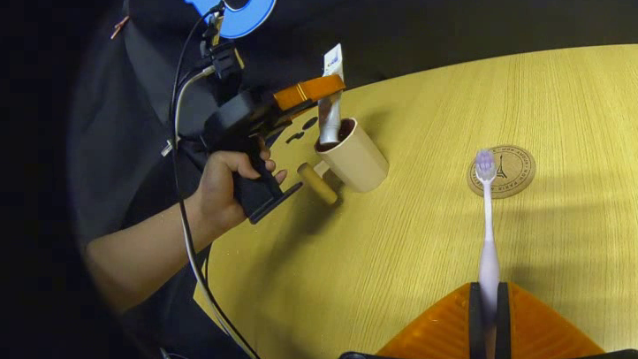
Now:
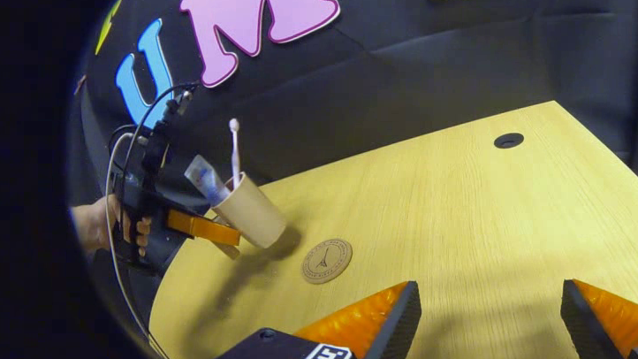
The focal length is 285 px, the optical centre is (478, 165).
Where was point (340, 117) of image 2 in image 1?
[496, 20]
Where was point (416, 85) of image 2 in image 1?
[586, 2]
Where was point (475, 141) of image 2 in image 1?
[636, 65]
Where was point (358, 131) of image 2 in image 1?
[511, 37]
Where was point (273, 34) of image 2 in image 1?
out of view
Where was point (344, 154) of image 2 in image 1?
[487, 59]
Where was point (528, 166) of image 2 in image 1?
out of view
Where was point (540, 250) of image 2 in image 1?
out of view
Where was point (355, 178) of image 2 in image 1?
[511, 84]
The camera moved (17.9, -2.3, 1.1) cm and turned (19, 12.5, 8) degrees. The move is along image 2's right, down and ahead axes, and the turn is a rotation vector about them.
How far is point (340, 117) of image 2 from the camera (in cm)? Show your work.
Same point in image 1: (496, 20)
Lens distortion: too large to triangulate
Depth by eye ≈ 54.9 cm
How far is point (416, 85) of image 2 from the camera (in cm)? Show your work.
Same point in image 1: (586, 2)
Lens distortion: too large to triangulate
Depth by eye ≈ 53.6 cm
